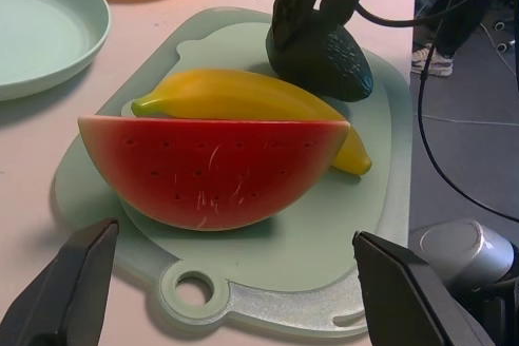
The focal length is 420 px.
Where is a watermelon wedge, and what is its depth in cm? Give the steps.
Location: (217, 170)
Endpoints: (101, 172), (320, 175)
Apparent size = √((320 - 101)² + (175 - 172)²) = 219 px
True size ≈ 11.3 cm
Distance = focal length · true size / apparent size = 420 · 11.3 / 219 = 21.7 cm
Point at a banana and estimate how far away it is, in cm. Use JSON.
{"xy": [254, 99], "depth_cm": 28.8}
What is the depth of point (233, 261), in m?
0.227
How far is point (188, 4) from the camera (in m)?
0.422
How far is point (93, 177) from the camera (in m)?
0.254
